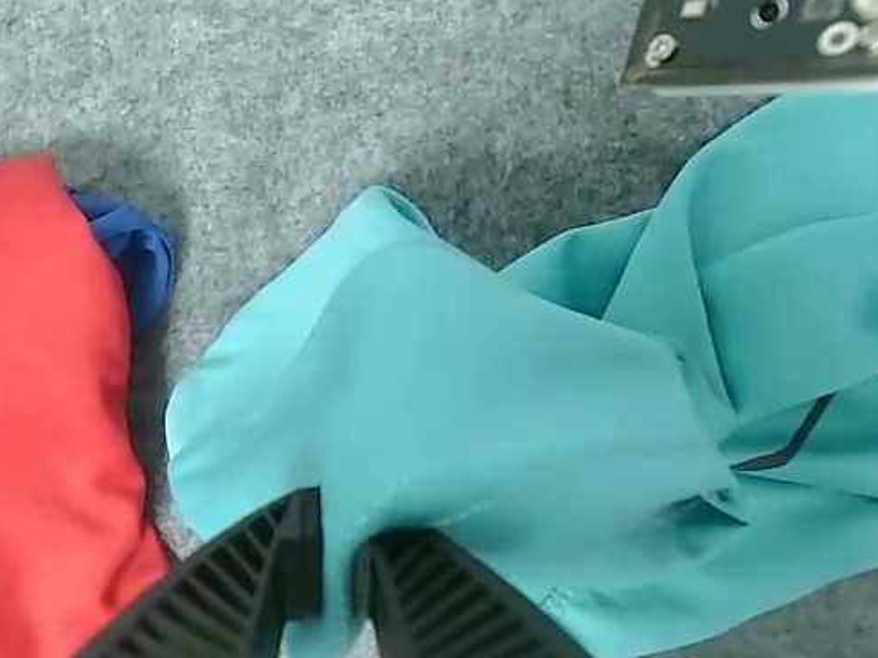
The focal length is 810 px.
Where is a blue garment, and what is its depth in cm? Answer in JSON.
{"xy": [725, 371], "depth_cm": 20.9}
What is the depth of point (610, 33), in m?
0.243
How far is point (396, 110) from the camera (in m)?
0.252
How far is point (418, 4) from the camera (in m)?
0.250
